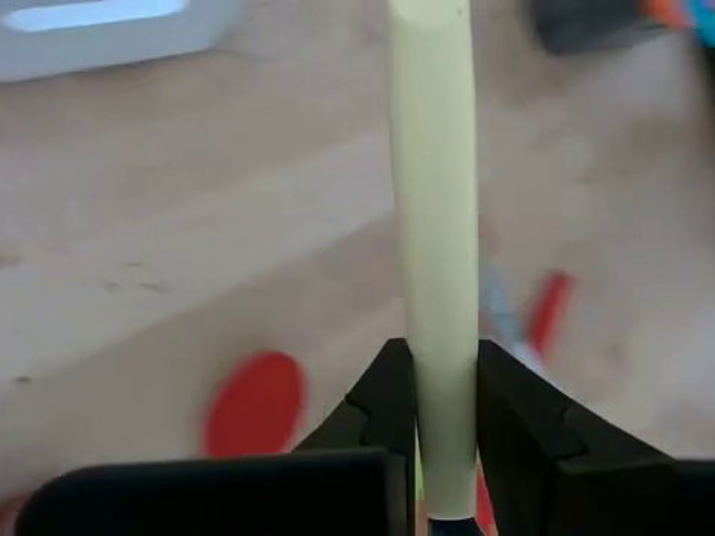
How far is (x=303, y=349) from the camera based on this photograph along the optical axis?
0.819 feet

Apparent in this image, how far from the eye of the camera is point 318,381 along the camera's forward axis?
0.827 ft

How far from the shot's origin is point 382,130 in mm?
271

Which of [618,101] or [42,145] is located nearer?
[42,145]

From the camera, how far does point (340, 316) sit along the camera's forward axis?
0.258 meters

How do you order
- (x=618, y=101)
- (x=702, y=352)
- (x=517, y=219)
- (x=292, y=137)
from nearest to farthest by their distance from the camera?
(x=292, y=137) → (x=517, y=219) → (x=618, y=101) → (x=702, y=352)

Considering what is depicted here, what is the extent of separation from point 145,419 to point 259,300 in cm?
7.2

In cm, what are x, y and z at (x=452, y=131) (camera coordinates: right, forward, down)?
(1.6, 7.8, -2.2)

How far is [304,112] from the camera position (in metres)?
0.254

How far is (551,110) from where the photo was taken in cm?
32.0

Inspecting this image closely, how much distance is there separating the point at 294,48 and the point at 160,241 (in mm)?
119

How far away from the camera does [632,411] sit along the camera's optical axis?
345 mm

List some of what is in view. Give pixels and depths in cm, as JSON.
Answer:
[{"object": "pale utensil handle", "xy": [434, 224], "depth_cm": 8.0}]

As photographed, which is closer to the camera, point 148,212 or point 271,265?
point 148,212

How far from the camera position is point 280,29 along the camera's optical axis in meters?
0.250

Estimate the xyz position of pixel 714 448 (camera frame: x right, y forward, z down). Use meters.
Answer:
(0.306, 0.384, 0.156)

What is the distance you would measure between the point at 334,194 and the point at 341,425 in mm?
201

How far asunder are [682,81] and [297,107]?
1.088ft
